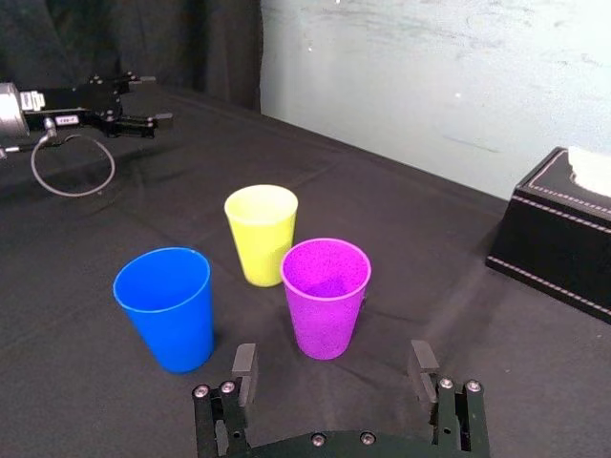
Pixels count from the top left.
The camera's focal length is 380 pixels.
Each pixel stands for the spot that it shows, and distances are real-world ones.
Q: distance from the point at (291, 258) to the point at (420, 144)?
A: 65.0 centimeters
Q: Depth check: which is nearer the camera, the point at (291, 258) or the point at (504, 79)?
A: the point at (291, 258)
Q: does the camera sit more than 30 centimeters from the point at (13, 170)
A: yes
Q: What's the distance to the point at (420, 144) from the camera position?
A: 83.9 centimeters
